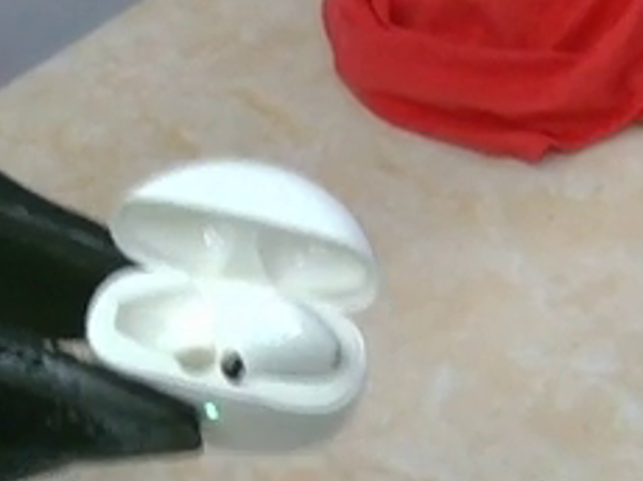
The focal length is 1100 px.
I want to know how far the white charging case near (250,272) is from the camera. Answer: 19 centimetres
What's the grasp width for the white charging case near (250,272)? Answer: 4 centimetres
